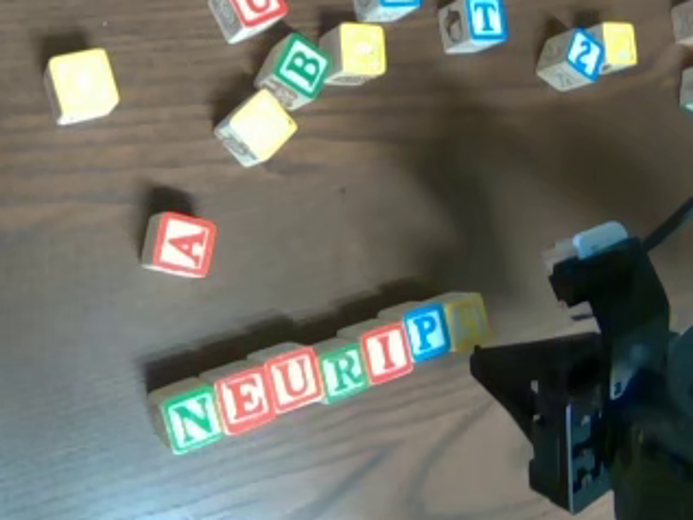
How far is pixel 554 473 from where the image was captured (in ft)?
1.230

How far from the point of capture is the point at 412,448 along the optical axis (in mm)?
472

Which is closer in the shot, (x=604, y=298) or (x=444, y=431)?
(x=604, y=298)

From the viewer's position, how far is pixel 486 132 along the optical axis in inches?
19.93

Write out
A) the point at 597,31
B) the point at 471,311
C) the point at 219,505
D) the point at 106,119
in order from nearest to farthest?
the point at 106,119 < the point at 219,505 < the point at 471,311 < the point at 597,31

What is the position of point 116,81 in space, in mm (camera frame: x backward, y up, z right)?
(-384, 100, -130)

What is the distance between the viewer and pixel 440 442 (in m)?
0.483

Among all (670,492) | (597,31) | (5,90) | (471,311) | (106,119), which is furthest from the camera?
(597,31)

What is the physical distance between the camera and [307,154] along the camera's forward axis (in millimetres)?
440

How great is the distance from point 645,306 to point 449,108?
19.1cm

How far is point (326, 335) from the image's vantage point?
1.458 feet

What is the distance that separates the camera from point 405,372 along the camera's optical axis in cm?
47.1

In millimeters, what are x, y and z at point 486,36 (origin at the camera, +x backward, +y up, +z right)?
(-470, 147, 91)

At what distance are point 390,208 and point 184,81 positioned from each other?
0.508 feet

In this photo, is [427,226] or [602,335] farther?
[427,226]

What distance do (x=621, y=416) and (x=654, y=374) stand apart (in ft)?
0.087

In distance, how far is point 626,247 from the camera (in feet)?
1.211

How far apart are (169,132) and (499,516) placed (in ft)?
1.104

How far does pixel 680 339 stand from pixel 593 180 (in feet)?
0.895

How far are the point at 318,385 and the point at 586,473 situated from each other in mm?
143

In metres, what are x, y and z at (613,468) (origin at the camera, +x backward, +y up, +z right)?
(-0.377, -0.103, 0.131)

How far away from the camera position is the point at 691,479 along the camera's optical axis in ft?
0.274

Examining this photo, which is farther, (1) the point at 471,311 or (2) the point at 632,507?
(1) the point at 471,311
